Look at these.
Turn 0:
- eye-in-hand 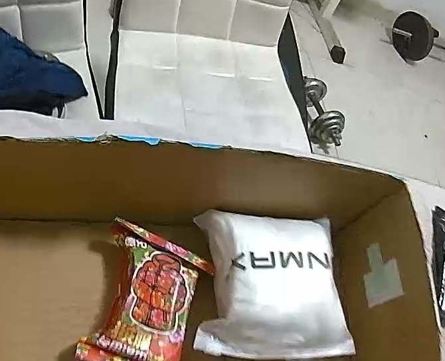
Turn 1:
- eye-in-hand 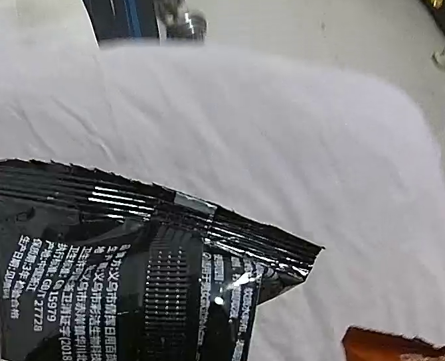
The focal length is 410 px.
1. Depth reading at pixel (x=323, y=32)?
Approx. 1680 millimeters
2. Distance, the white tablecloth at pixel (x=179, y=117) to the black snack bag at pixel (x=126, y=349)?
Approx. 263 millimeters
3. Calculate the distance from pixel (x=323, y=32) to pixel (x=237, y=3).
Approx. 390 millimeters
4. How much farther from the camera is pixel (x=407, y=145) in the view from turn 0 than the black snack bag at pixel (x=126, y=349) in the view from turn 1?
1670 millimeters
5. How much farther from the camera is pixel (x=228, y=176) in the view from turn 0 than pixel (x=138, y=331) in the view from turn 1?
207 millimeters
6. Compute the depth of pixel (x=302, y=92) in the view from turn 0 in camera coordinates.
Approx. 1462 millimeters
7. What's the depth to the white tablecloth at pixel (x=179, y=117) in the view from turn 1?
Approx. 327 millimeters
